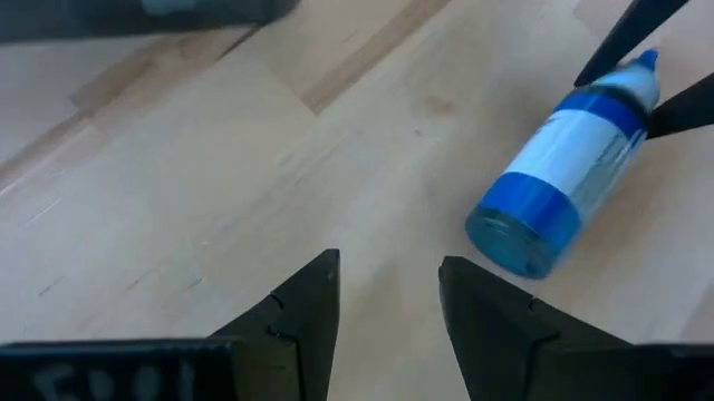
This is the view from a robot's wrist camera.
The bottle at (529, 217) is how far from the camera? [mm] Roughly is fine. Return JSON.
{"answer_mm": 121}
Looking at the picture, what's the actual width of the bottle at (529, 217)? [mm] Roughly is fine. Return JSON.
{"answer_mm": 33}
